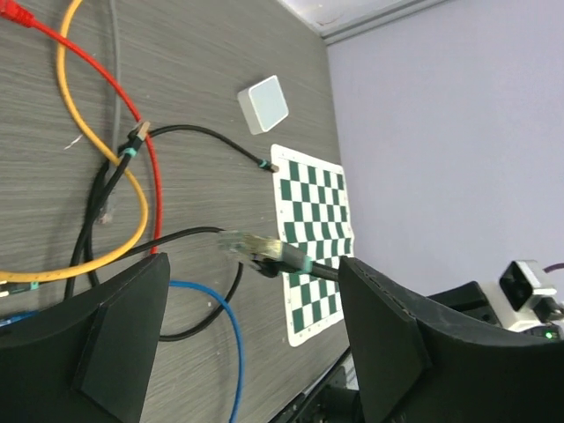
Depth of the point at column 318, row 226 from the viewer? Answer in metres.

roughly 0.763 m

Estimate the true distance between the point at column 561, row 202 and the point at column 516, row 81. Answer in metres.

roughly 0.249 m

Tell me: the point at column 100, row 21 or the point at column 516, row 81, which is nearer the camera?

the point at column 100, row 21

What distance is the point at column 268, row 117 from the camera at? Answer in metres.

roughly 0.602 m

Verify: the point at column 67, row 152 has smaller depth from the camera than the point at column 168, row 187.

yes

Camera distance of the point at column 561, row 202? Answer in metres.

roughly 0.749 m

